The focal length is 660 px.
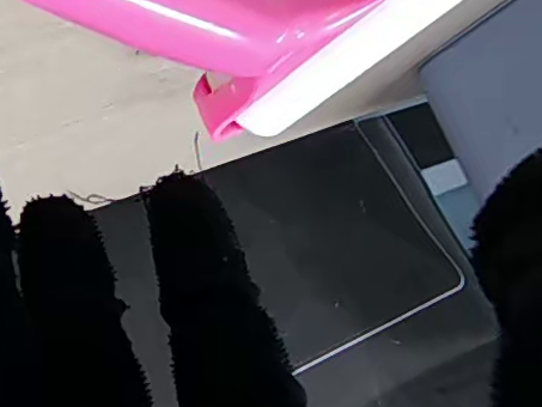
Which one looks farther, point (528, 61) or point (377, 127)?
point (377, 127)

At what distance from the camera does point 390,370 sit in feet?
1.648

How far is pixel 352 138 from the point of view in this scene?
0.597 metres

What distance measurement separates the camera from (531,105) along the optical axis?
0.397 m

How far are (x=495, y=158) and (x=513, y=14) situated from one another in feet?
0.274

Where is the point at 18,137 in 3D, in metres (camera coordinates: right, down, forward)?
(-0.100, -0.026, 0.247)

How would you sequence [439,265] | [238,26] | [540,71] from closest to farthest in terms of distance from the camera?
[238,26] → [540,71] → [439,265]

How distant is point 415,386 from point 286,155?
0.204m

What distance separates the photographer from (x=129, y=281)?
0.460m

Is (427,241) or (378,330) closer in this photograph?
(378,330)

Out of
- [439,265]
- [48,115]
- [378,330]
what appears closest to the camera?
[48,115]

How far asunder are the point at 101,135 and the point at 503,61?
0.247 m

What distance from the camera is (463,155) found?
16.87 inches

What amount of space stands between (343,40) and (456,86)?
24.7 cm

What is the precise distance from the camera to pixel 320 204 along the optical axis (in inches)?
21.54

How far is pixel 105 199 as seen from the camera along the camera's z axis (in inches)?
14.97

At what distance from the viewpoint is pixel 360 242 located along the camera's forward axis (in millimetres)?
545

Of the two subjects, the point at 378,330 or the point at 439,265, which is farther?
the point at 439,265

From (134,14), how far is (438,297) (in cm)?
45.7

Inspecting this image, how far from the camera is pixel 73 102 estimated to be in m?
0.241

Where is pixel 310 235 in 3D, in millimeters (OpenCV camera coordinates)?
(29, 25, 530)

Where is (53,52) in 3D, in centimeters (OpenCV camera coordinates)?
(-7.0, -4.9, 20.2)
